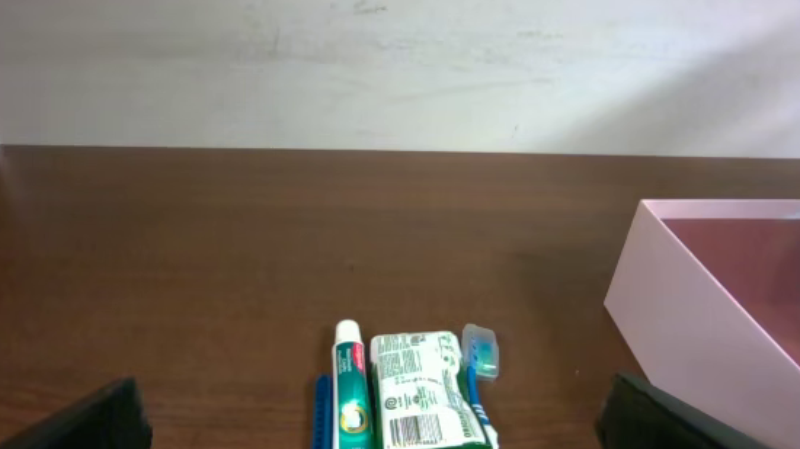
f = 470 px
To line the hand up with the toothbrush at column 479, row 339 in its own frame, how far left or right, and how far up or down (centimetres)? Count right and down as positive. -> [6.9, 13.3]
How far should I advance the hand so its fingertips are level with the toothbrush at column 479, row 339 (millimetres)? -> 186
